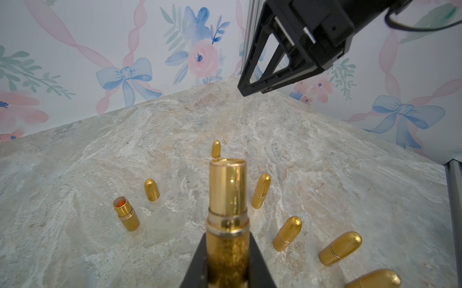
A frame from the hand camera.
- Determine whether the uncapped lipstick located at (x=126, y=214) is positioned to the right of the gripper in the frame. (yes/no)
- No
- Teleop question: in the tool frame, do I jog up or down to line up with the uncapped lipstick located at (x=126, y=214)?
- Down
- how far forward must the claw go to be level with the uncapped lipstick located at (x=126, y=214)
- 9.0cm
